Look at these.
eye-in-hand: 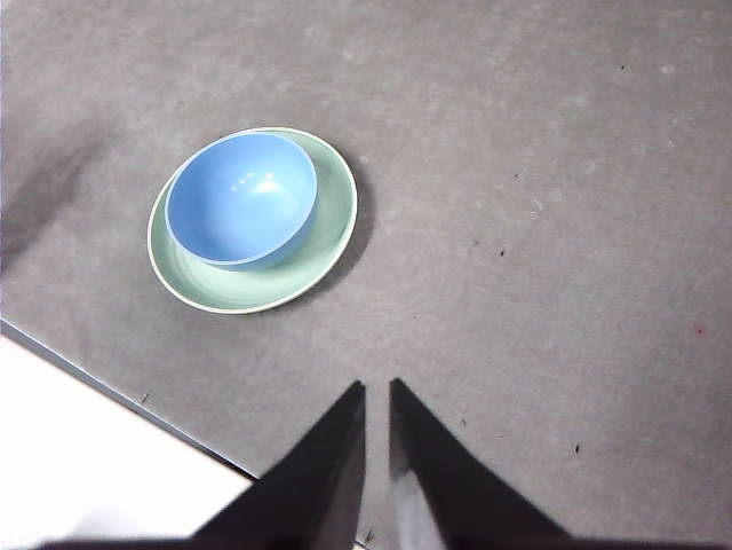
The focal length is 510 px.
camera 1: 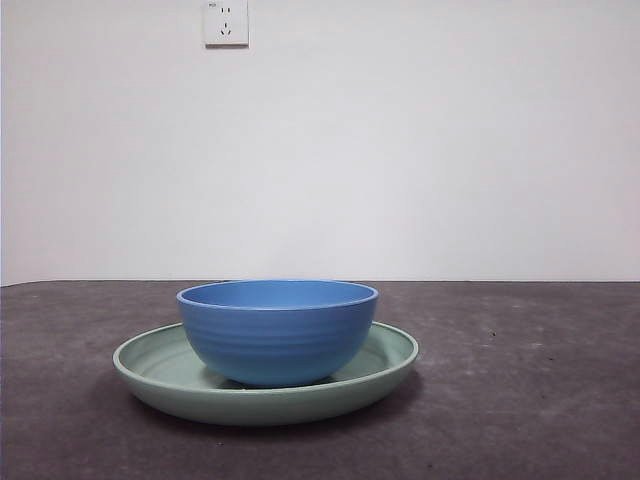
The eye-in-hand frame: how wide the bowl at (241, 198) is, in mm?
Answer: 128
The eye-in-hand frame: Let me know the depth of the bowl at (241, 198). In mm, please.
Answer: 492
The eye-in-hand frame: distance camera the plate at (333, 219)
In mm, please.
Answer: 474
